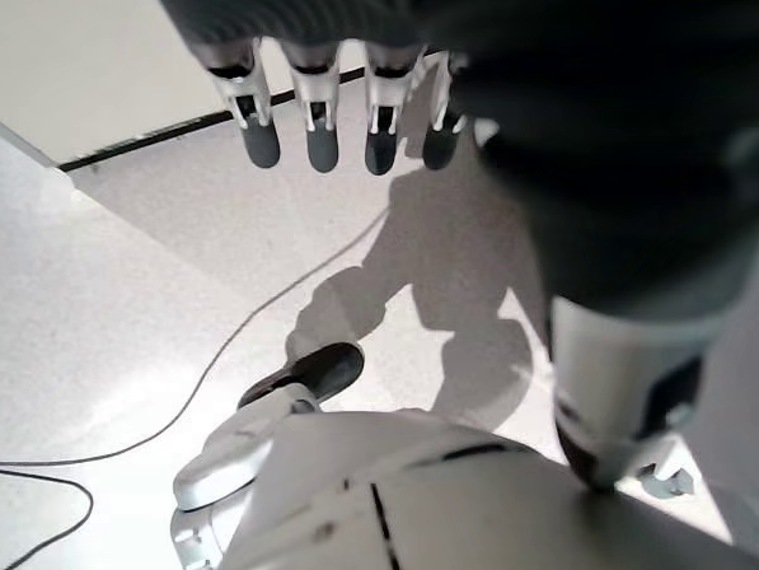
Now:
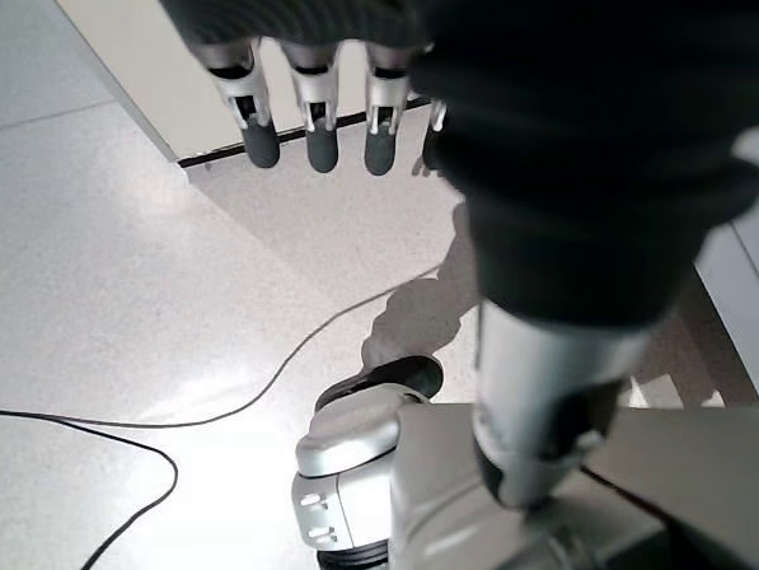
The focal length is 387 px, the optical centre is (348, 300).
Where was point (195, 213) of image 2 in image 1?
[84, 220]
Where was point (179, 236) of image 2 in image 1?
[69, 247]
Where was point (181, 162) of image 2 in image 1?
[61, 166]
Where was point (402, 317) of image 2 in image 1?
[325, 307]
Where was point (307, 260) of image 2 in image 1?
[215, 259]
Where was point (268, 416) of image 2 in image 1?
[189, 427]
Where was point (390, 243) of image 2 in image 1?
[302, 234]
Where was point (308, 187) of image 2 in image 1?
[211, 183]
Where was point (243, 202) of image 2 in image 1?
[138, 204]
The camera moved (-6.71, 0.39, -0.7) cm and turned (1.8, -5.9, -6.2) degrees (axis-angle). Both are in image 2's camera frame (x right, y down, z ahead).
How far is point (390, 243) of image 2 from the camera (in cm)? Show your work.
Match in image 1: (302, 234)
Lens distortion: small
Without the rotation = (302, 234) rotated by (-1.8, 5.9, 6.2) degrees = (349, 244)
Parallax in x = 349 - 390 = -41 px
Pixels from centre = 349 - 348 = 1 px
Depth = (focal length * move right - pixels from centre * move ahead) / parallax = (387 * (-6.71) - 1 * (-0.7)) / (-41) = (-2596.77 - (-0.7)) / (-41) = -2596.07 / (-41) = 63.3 cm
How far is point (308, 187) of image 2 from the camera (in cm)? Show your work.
Match in image 1: (211, 183)
Lens distortion: small
Without the rotation = (211, 183) rotated by (-1.8, 5.9, 6.2) degrees = (267, 188)
Parallax in x = 267 - 308 = -41 px
Pixels from centre = 267 - 348 = -81 px
Depth = (focal length * move right - pixels from centre * move ahead) / parallax = (387 * (-6.71) - (-81) * (-0.7)) / (-41) = (-2596.77 - 56.7) / (-41) = -2653.47 / (-41) = 64.7 cm
